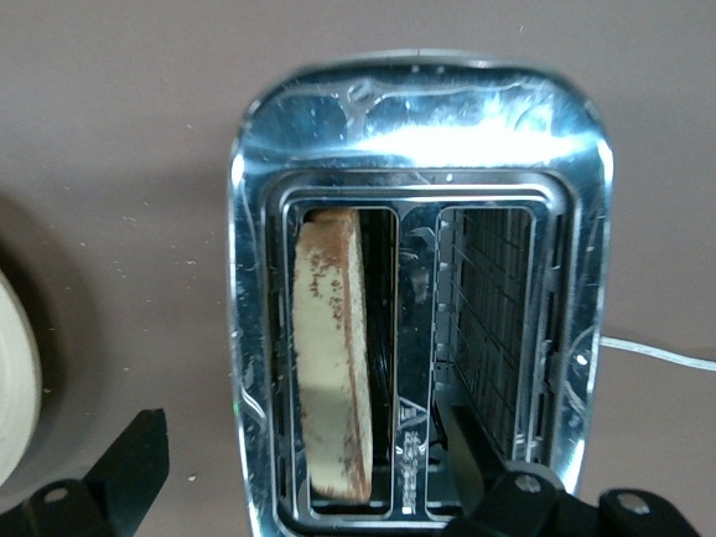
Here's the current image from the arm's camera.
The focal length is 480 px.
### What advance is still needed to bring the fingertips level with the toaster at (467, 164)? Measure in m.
0.021

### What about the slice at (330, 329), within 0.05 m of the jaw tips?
Yes.

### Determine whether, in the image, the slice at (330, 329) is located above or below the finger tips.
Above.

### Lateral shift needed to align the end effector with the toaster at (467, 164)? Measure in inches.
2.3 right

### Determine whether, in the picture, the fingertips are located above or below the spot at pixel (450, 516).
Above.

